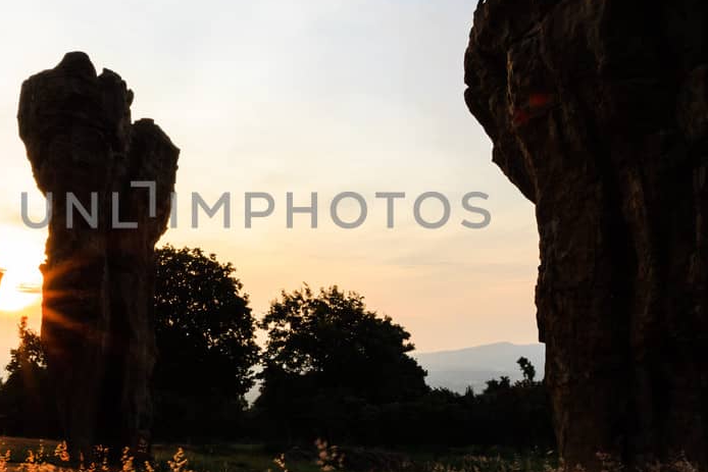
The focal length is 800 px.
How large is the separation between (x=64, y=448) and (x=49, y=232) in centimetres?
488

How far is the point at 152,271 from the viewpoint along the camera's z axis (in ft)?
67.4

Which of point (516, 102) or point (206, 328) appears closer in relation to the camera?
point (516, 102)

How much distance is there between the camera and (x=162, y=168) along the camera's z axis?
2096 cm

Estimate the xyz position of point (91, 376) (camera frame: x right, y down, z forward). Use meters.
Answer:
(-5.89, 3.16, 17.47)

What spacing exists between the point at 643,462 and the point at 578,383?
1386 millimetres

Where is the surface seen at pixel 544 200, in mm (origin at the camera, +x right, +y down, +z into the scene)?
(3072, -599, 13668)

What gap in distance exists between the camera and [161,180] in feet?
68.7

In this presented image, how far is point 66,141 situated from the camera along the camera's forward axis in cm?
1803

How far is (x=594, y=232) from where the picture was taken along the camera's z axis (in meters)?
12.7

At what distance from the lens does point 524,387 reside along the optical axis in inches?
1457

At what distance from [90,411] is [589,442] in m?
10.7

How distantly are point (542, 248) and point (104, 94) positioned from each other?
1094 cm

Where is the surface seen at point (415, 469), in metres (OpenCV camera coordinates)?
(1.67, 6.65, 23.54)

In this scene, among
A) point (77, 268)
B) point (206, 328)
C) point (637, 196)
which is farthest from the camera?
point (206, 328)

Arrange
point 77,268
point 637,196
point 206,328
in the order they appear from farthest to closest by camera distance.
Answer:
point 206,328 > point 77,268 > point 637,196

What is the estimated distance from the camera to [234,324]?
44.1m

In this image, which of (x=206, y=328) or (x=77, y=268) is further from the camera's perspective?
(x=206, y=328)

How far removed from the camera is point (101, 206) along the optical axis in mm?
18309

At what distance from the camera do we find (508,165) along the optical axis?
15679mm

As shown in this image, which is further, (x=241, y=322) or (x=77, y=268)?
(x=241, y=322)

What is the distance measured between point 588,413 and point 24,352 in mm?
42396

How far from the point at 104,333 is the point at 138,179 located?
432 centimetres
